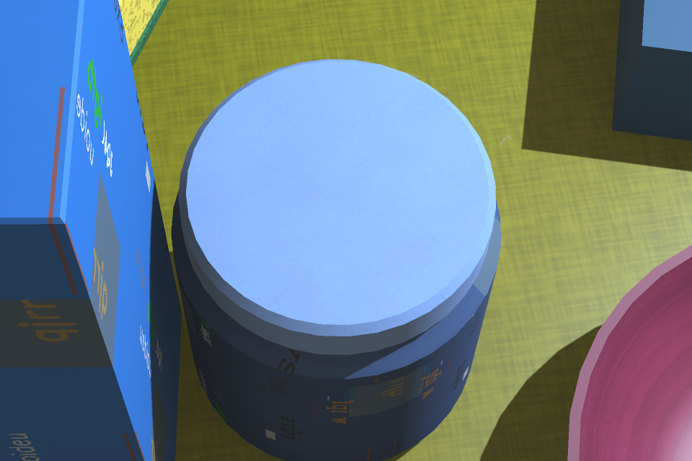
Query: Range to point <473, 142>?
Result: The camera is 347 mm from point <473, 142>.
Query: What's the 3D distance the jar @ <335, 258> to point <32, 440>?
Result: Approximately 80 mm.
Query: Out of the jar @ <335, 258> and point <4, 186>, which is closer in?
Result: Point <4, 186>, by the look of it.
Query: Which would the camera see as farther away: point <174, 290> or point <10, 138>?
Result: Point <174, 290> sits farther back.
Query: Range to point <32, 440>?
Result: Roughly 315 mm from the viewpoint.
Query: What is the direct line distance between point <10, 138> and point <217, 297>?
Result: Somewhere around 112 mm.
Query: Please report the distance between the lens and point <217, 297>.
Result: Looks like 335 mm.
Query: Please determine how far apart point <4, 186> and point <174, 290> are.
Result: Best guess: 178 mm.
